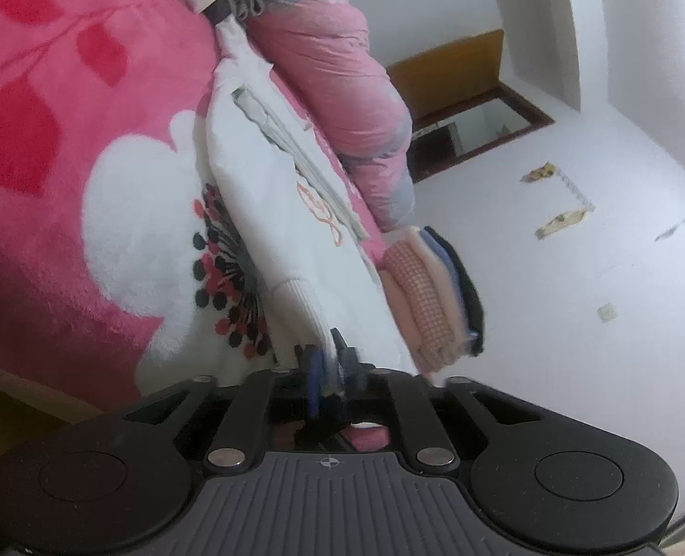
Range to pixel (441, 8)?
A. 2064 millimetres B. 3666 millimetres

A.

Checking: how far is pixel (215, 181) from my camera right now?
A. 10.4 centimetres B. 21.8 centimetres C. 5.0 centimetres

B.

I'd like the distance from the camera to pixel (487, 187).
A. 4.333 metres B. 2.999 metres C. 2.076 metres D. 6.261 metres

C.

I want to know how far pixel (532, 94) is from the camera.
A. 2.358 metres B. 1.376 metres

A.

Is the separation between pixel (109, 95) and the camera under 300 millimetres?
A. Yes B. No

A.

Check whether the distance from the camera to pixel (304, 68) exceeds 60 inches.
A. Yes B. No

B.

